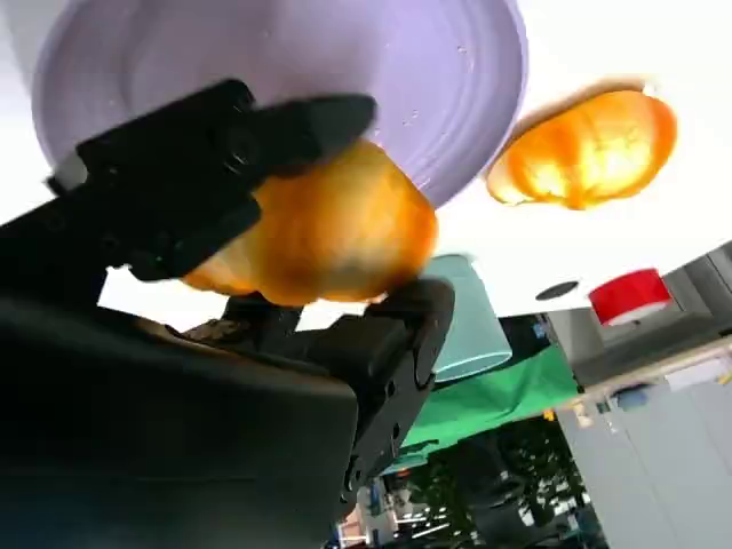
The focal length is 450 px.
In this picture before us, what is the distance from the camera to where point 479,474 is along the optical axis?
2.100 m

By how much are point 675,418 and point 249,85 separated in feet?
8.093

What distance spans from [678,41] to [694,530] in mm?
2540

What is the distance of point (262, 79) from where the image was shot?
183 millimetres

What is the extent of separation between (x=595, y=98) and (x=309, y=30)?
16.5 cm

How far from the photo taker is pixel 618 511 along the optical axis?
90.79 inches

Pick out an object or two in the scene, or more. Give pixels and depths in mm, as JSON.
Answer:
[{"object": "plate", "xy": [459, 69], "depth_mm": 199}]

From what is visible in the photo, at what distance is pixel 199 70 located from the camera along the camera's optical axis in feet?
0.563

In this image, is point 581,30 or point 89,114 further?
point 581,30

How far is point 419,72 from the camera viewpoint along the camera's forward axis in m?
0.198

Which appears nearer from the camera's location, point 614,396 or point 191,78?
point 191,78

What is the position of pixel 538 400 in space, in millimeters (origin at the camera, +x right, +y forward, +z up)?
(395, 1025, -281)

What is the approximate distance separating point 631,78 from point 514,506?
225.6 cm

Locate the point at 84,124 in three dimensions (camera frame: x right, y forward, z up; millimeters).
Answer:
(-106, 166, 58)

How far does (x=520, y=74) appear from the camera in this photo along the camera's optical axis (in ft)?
0.626

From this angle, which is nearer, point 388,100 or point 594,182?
point 388,100

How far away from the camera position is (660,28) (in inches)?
8.48

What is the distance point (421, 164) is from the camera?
25.2 cm
